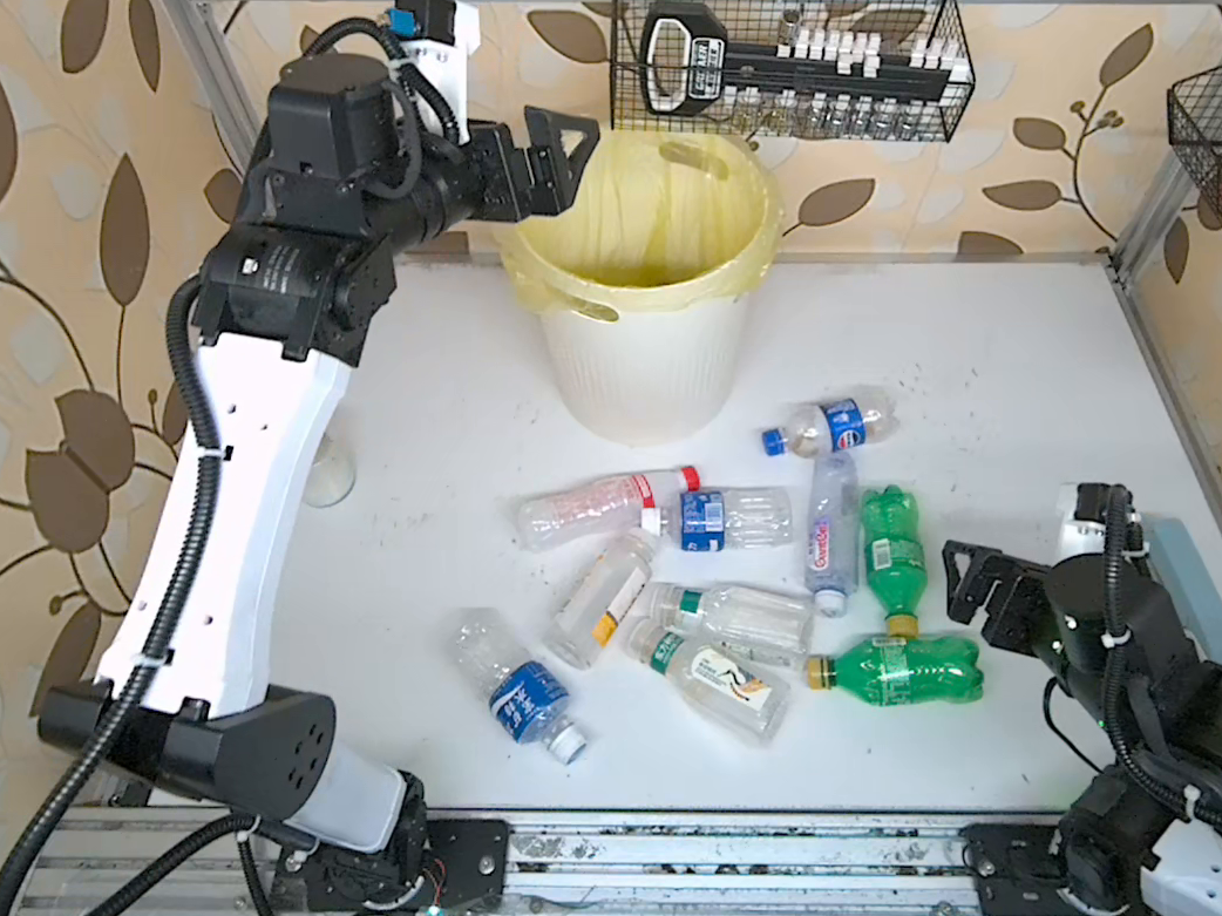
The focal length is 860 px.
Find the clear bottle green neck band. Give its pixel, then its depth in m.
(764, 628), 0.877 m
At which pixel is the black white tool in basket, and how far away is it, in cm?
(692, 66), 85.3 cm
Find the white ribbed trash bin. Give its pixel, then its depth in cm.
(670, 375), 92.4 cm
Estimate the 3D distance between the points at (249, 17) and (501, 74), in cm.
28.8
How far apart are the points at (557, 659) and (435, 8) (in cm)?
62.0
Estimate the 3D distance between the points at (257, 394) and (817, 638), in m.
0.639
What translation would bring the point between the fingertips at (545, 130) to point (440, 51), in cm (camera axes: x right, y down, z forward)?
-5.4, -2.6, -10.0
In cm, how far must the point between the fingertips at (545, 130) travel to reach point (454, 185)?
12.6
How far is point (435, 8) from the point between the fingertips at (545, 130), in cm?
13.6
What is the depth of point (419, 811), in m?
0.676
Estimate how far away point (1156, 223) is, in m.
1.184
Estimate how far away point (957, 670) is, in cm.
80.2
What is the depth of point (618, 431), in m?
1.041
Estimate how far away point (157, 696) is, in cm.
39.7
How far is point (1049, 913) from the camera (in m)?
0.727
